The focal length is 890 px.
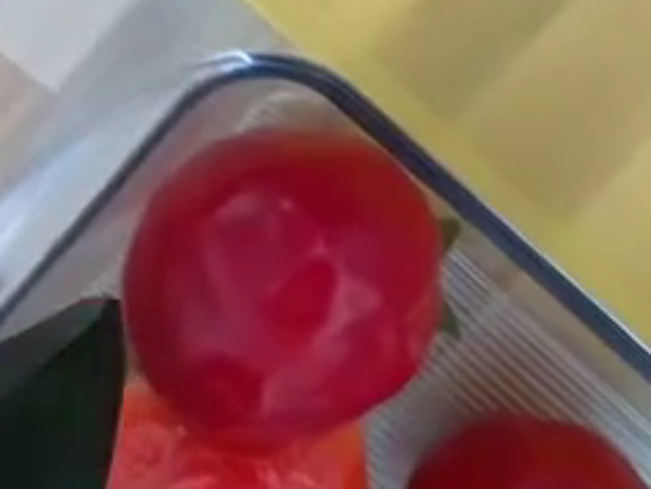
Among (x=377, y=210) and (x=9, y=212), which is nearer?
(x=377, y=210)

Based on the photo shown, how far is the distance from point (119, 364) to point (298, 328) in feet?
0.22

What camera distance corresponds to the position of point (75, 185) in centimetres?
24.6

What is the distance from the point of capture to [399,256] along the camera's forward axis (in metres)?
0.17

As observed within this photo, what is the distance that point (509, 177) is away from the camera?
0.806 ft

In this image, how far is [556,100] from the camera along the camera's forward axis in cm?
24.0

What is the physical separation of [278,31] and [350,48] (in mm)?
20

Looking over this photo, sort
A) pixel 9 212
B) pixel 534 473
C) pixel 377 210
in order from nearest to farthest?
1. pixel 377 210
2. pixel 534 473
3. pixel 9 212

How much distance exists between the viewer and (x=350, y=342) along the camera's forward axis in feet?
0.56

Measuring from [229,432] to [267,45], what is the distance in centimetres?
10.7

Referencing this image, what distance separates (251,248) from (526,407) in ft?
0.42

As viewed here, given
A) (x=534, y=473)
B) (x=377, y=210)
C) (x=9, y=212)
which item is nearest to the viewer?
(x=377, y=210)

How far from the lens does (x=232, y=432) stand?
0.18m

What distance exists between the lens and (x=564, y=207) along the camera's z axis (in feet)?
0.81

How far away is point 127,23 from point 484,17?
0.10 metres

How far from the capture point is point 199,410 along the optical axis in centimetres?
17.8

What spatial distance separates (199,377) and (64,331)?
80 mm

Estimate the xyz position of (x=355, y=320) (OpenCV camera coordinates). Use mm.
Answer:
(6, 14, 171)

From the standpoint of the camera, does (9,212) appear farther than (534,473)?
Yes

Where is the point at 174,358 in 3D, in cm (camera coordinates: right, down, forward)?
(-2.9, 2.2, 17.4)

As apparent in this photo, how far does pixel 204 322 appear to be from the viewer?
6.72 inches

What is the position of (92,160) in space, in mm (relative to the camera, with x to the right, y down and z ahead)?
(-64, -23, 245)

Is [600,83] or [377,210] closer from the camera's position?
[377,210]
